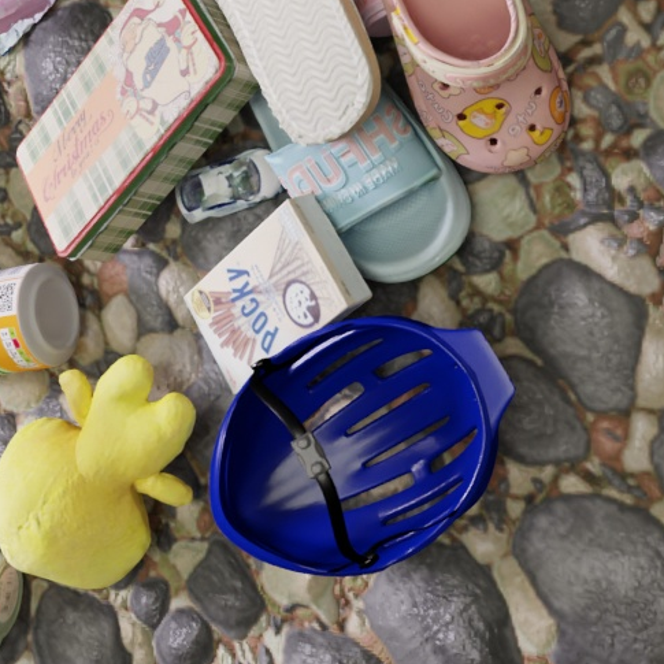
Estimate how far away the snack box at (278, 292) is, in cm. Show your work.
Endpoints: (202, 335), (341, 238)
Physical span ≈ 11.5 cm
Span in the image = √((341 - 202)² + (335 - 238)²) = 169 px
Focal length ≈ 1260 px
Distance from the camera = focal length × physical span / span in the image = 1260 × 11.5 / 169 = 85.7 cm
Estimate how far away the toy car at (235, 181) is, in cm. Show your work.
Endpoints: (177, 207), (272, 169)
Physical span ≈ 7.3 cm
Span in the image = √((272 - 177)² + (207 - 169)²) = 102 px
Distance from the camera = focal length × physical span / span in the image = 1260 × 7.3 / 102 = 90.2 cm
